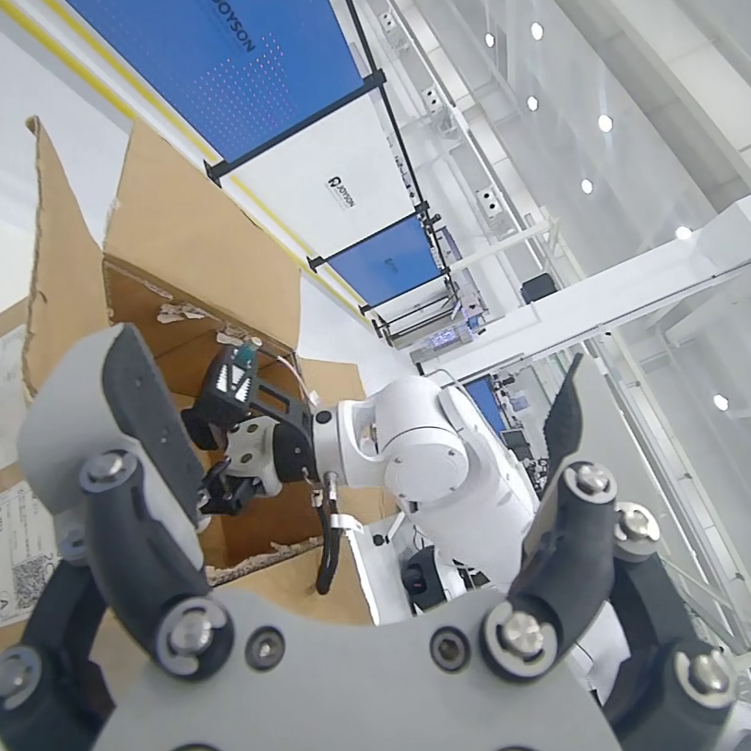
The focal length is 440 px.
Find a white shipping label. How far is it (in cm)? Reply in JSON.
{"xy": [5, 546], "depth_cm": 27.3}
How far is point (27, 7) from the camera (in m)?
1.554
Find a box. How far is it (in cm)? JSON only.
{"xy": [183, 266], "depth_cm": 39.2}
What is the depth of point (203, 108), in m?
2.246
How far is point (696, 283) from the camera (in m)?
6.090
